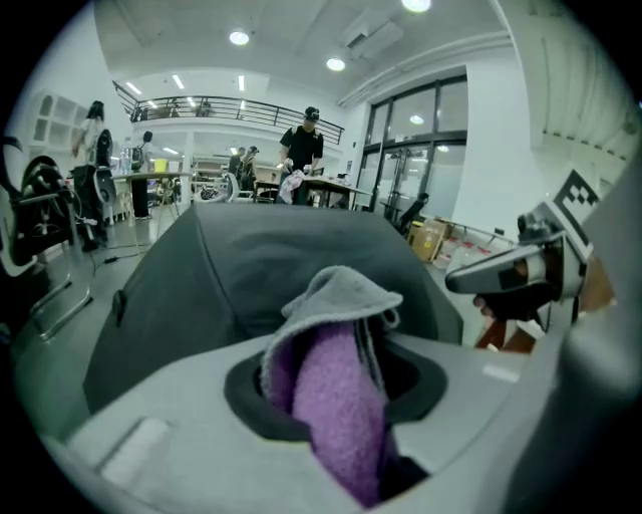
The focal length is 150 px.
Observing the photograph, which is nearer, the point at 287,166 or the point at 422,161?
the point at 287,166

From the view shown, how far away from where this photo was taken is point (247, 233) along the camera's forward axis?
0.159 meters

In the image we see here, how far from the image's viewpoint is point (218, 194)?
155.59 inches

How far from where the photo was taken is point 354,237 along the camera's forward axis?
0.239 meters

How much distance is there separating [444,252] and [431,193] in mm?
1736

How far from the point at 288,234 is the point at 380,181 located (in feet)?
16.045

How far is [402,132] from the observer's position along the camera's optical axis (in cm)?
336.7

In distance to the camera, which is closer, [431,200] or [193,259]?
[193,259]

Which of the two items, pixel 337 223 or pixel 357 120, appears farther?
pixel 357 120

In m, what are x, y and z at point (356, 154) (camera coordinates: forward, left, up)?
(4.580, -0.946, 3.424)

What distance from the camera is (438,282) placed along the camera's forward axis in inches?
62.05

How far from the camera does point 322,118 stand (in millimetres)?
4626

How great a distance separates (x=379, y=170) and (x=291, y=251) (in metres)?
5.014

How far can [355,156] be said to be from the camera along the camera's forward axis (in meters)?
4.621

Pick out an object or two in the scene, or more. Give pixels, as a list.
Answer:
- umbrella [261, 272]
- cloth [336, 382]

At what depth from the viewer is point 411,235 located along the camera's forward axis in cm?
243.0

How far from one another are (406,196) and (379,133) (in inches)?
100.83

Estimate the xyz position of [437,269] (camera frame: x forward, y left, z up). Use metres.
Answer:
(2.047, -1.683, -0.233)
